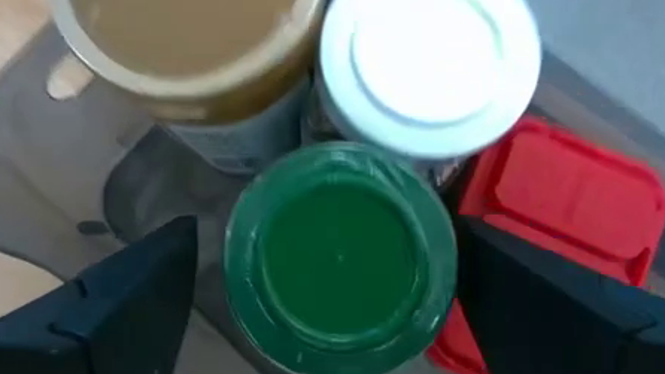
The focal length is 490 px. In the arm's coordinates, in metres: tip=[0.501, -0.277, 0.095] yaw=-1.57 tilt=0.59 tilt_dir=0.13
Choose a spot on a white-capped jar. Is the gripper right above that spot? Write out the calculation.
White-capped jar: at (428, 40)
Spot straight below the gripper: (334, 242)
Gap right in the image: about 0.020 m
Gap up in the image: about 0.040 m
Image right, in the arm's axes = (cos(yaw), sin(yaw)) = (cos(-1.57), sin(-1.57)) = (0.001, -1.000)
Image up, in the arm's axes = (-sin(yaw), cos(yaw)) = (1.000, 0.001)
Move = gap right * image right + gap up * image up = 0.020 * (0.001, -1.000) + 0.040 * (1.000, 0.001) = (0.040, -0.020) m
Goal = tip + move = (0.501, -0.277) + (0.040, -0.020) = (0.541, -0.297) m
Distance to move = sqrt(0.040^2 + (-0.020)^2) = 0.045 m
Lined up (within 0.02 m)? 0.045 >= 0.02, so no
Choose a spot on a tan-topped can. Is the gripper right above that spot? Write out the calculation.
Tan-topped can: at (188, 3)
Spot straight below the gripper: (334, 242)
Gap right in the image: about -0.029 m
Gap up in the image: about 0.047 m
Image right, in the arm's axes = (cos(yaw), sin(yaw)) = (cos(-1.57), sin(-1.57)) = (0.001, -1.000)
Image up, in the arm's axes = (-sin(yaw), cos(yaw)) = (1.000, 0.001)
Move = gap right * image right + gap up * image up = -0.029 * (0.001, -1.000) + 0.047 * (1.000, 0.001) = (0.047, 0.029) m
Goal = tip + move = (0.501, -0.277) + (0.047, 0.029) = (0.548, -0.248) m
Distance to move = sqrt(0.047^2 + 0.029^2) = 0.055 m
Lined up (within 0.02 m)? 0.055 >= 0.02, so no
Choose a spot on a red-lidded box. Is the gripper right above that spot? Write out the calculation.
Red-lidded box: at (559, 197)
Spot straight below the gripper: (334, 242)
Gap right in the image: about 0.054 m
Gap up in the image: about 0.011 m
Image right, in the arm's axes = (cos(yaw), sin(yaw)) = (cos(-1.57), sin(-1.57)) = (0.001, -1.000)
Image up, in the arm's axes = (-sin(yaw), cos(yaw)) = (1.000, 0.001)
Move = gap right * image right + gap up * image up = 0.054 * (0.001, -1.000) + 0.011 * (1.000, 0.001) = (0.011, -0.054) m
Goal = tip + move = (0.501, -0.277) + (0.011, -0.054) = (0.512, -0.331) m
Distance to move = sqrt(0.011^2 + (-0.054)^2) = 0.055 m
Lined up (within 0.02 m)? 0.055 >= 0.02, so no
